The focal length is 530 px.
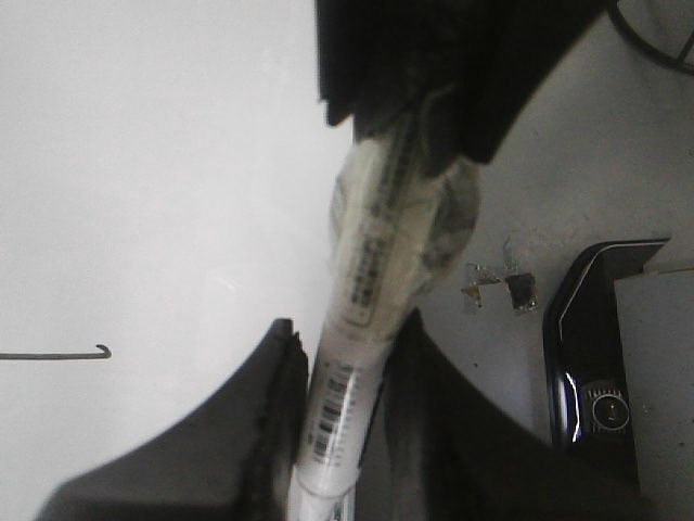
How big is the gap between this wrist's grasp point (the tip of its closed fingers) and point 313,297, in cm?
25.2

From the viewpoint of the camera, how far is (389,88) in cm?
8.0

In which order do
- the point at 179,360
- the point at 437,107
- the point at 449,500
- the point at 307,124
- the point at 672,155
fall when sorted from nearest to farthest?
1. the point at 449,500
2. the point at 437,107
3. the point at 179,360
4. the point at 307,124
5. the point at 672,155

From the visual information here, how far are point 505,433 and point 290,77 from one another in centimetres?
34.2

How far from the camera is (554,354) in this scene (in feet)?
2.882

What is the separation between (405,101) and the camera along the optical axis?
80 mm

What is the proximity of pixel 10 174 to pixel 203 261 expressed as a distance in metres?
0.105

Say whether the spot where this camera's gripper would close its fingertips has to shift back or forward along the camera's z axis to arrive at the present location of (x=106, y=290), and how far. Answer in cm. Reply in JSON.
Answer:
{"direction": "forward", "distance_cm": 15.9}

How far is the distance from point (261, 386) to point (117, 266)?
22.3cm

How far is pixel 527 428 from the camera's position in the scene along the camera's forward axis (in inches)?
35.72

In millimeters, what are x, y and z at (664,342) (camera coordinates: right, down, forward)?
(376, 124, 642)

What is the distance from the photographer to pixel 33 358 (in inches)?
9.79

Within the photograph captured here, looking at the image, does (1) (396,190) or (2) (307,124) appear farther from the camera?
(2) (307,124)

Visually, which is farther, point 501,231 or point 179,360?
point 501,231

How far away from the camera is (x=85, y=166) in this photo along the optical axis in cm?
27.5

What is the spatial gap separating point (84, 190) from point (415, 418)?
0.245m

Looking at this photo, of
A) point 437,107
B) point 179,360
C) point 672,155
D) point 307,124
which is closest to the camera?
point 437,107

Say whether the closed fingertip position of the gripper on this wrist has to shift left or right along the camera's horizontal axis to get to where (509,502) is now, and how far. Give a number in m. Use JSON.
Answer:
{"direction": "right", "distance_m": 0.016}

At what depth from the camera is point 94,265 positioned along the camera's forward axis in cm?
27.3

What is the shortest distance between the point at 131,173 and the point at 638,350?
0.671 m

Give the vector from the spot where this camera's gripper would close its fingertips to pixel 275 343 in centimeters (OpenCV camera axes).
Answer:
(-1.3, -1.4, -1.8)

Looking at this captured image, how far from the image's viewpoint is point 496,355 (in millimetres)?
946

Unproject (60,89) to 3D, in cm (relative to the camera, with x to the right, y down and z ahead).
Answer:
(-14.4, -7.4, 27.0)

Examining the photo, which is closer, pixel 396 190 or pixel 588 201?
pixel 396 190

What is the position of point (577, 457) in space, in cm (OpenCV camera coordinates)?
(34.7, 33.1, 81.5)

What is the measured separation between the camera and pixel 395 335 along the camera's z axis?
102 millimetres

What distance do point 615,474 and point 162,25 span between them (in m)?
0.796
